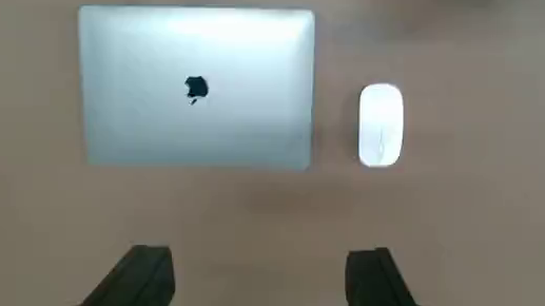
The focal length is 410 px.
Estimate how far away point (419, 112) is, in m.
0.557
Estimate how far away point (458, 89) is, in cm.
55.3
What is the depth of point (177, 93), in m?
0.541
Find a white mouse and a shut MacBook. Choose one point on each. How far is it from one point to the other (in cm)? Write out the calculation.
White mouse: pixel (382, 126), depth ~ 54.9 cm
Shut MacBook: pixel (198, 88), depth ~ 54.0 cm
Offset in the image plane ~ 25.0 cm
Depth offset = 54.9 - 54.0 = 0.9 cm
Distance = sqrt(offset in the image plane**2 + depth offset**2) = sqrt(25.0**2 + 0.9**2) = 25.0 cm
